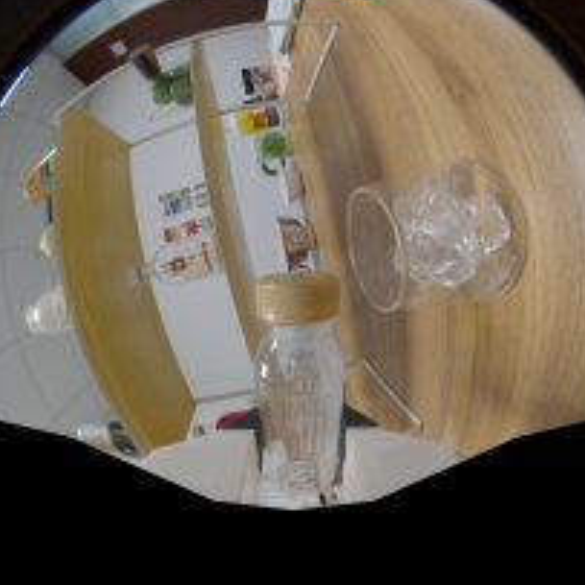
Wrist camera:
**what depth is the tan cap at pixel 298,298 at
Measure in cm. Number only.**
8.8

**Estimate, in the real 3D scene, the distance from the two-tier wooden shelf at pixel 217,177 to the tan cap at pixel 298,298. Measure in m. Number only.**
0.129

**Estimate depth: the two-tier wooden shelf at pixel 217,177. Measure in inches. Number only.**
6.5

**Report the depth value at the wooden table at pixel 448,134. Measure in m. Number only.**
0.113

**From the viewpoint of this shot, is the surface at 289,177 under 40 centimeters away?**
Nope.

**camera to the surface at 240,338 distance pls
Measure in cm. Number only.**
211.4

